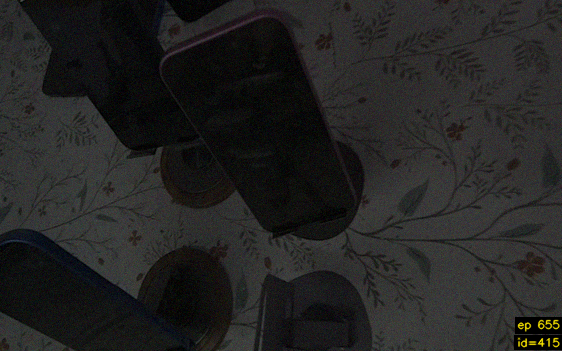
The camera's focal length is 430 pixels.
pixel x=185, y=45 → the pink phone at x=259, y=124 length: 2.2 inches
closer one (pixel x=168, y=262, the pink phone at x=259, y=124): the pink phone at x=259, y=124
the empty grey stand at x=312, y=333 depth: 10.7 inches
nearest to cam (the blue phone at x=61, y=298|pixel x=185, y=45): pixel x=185, y=45
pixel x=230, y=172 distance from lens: 10.5 inches
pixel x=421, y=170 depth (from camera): 12.9 inches
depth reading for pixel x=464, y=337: 11.3 inches
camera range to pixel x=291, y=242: 13.8 inches
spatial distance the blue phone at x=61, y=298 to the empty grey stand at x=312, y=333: 6.0 inches
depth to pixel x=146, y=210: 16.3 inches
